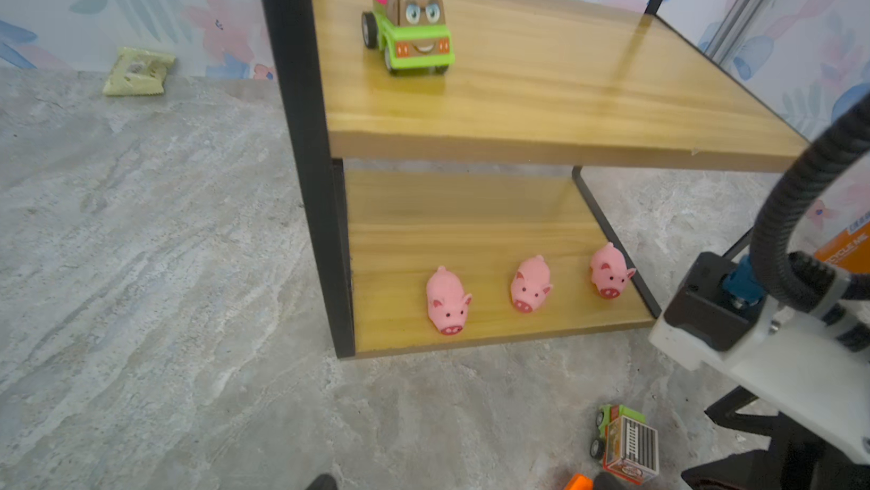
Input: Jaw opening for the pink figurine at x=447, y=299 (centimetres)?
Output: 4.3cm
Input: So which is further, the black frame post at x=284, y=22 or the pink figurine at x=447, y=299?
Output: The pink figurine
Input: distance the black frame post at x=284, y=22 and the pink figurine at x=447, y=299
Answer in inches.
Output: 7.6in
